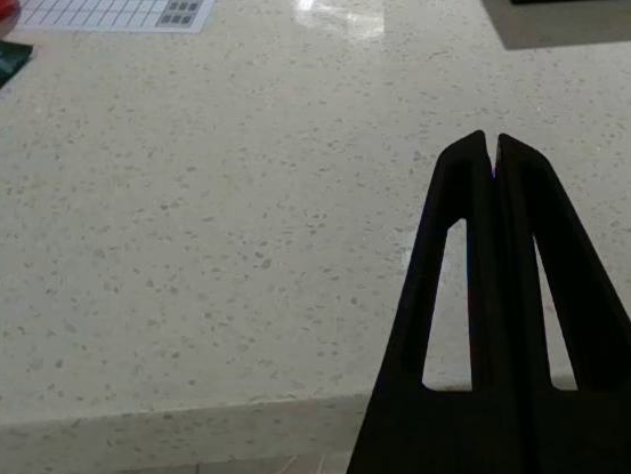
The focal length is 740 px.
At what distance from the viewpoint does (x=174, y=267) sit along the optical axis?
1.073 ft

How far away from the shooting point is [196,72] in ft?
1.414

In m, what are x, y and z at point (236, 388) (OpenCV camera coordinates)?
(-0.028, 0.055, 0.282)

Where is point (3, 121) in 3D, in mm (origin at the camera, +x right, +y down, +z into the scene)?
(-160, -60, 408)

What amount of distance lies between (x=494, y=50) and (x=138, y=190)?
22.0 cm

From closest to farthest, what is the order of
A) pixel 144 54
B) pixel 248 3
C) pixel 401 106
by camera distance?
pixel 401 106
pixel 144 54
pixel 248 3

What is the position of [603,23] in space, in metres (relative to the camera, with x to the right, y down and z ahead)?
(0.181, -0.136, 0.448)

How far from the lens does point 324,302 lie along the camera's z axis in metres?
0.307

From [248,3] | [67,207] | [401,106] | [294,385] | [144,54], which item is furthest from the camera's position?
[248,3]

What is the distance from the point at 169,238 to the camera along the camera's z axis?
13.37 inches

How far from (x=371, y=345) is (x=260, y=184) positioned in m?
0.108

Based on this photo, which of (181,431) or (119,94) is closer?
(181,431)

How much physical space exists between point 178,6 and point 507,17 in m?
0.212

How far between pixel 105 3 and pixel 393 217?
0.890 ft

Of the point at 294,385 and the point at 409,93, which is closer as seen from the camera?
the point at 294,385

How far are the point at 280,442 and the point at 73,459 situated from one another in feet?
0.249

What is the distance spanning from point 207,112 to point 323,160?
75mm

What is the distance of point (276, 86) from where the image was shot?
41.7cm

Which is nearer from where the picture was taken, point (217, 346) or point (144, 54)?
point (217, 346)

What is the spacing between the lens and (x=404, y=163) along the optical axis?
36.4 cm

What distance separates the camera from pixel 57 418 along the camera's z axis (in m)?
0.282

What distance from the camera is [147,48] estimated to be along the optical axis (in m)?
0.454

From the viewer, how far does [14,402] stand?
11.32 inches
